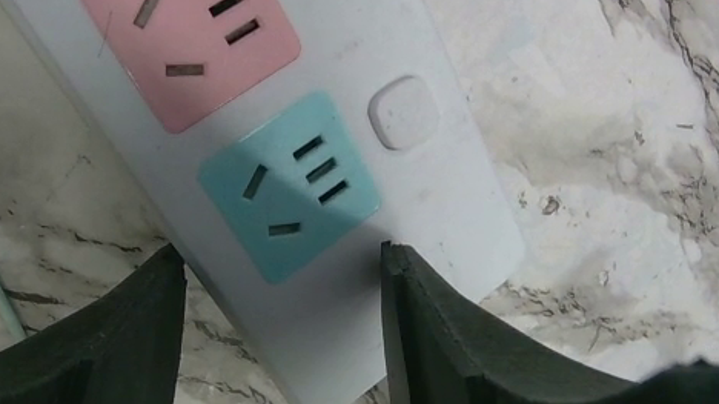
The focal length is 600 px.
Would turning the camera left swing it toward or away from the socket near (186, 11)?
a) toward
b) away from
a
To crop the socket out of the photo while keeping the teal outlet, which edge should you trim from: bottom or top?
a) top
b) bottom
a
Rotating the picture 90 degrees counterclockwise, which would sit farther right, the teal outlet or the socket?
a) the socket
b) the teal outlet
b
